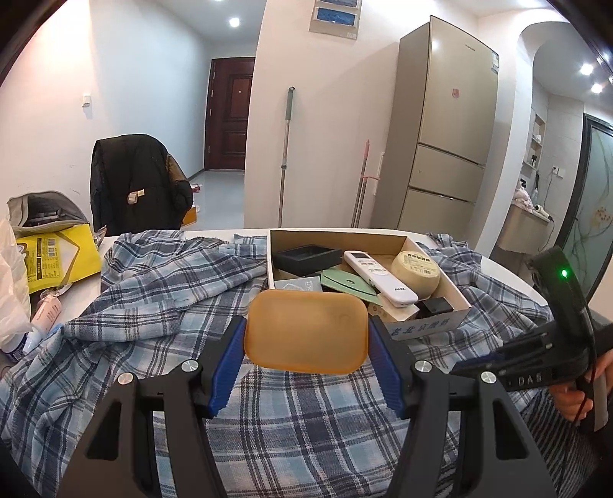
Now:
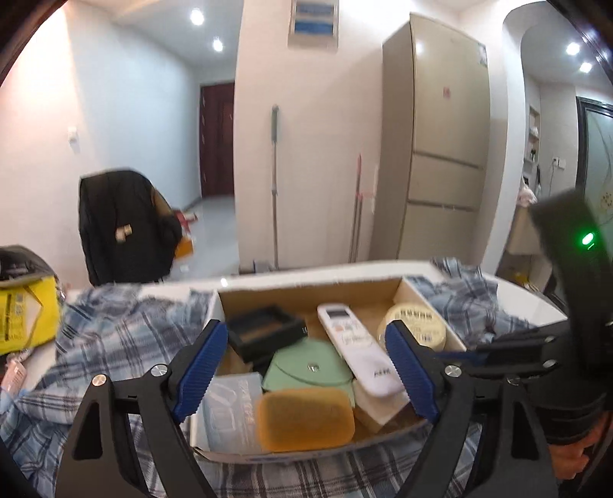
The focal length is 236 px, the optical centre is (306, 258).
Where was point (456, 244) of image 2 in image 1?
[450, 232]
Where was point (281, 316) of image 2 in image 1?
[321, 250]
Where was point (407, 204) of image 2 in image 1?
[408, 190]
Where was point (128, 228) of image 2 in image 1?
[142, 192]
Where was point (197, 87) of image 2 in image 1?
[209, 60]
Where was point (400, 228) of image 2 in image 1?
[400, 211]
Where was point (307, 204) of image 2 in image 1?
[313, 181]
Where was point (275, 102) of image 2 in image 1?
[292, 83]
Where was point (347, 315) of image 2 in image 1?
[367, 257]
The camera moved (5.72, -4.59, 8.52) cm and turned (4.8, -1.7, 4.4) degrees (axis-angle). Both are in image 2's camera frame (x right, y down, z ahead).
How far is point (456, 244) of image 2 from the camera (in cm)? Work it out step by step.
Same point in image 1: (450, 232)
Lens distortion: too large to triangulate
Estimated depth: about 118.8 cm
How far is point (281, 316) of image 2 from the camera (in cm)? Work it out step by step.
Same point in image 1: (321, 250)
Lens distortion: small
With the camera's turn undone = (321, 250) rotated by (-4.8, 1.7, -4.4) degrees = (328, 268)
Shift in y = 268 - 316 = -48 px
Pixels from centre = 268 - 258 = 10 px
Depth = (focal length * move down - pixels from centre * move ahead) / shift = (236 * (-4.59) - 10 * 8.52) / (-48) = (-1083.24 - 85.2) / (-48) = -1168.44 / (-48) = 24.3 cm
